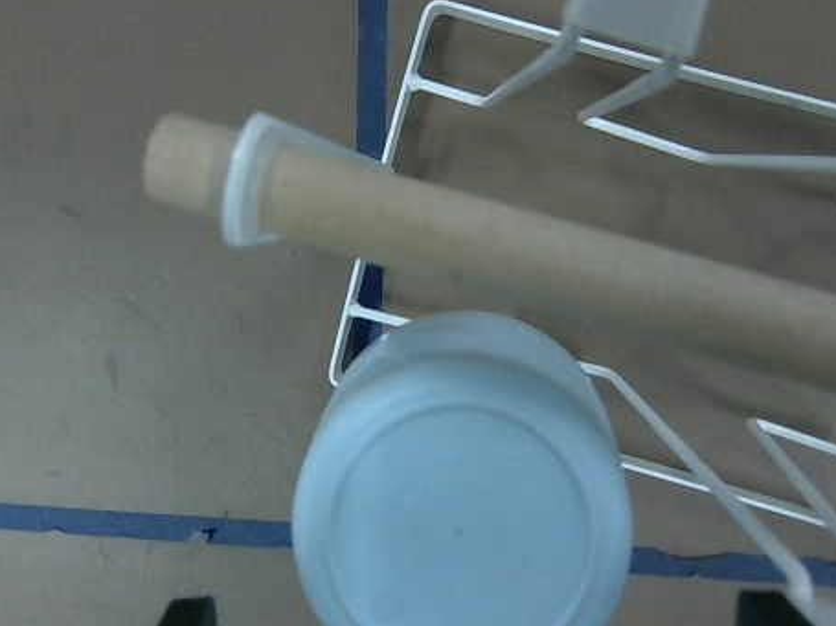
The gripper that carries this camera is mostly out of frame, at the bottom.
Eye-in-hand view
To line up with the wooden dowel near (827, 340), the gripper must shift right.
